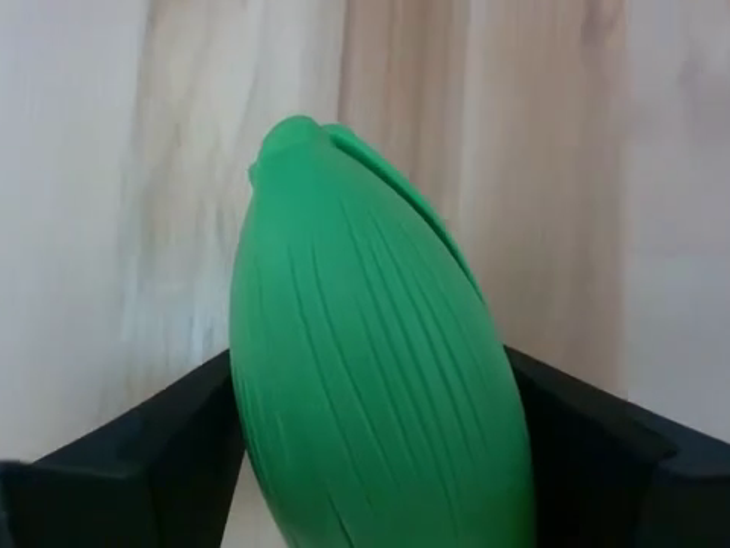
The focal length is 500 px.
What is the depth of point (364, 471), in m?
0.071
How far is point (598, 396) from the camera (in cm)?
7.7
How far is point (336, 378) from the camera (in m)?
0.072
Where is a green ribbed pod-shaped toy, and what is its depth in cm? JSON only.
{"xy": [377, 390], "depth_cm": 7.1}
